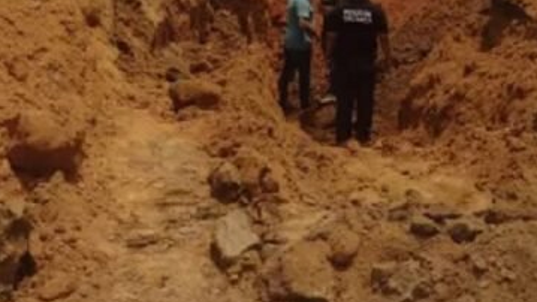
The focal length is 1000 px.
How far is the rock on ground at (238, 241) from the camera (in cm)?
497.7
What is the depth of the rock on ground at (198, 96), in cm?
700.4
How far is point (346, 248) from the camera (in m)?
4.730
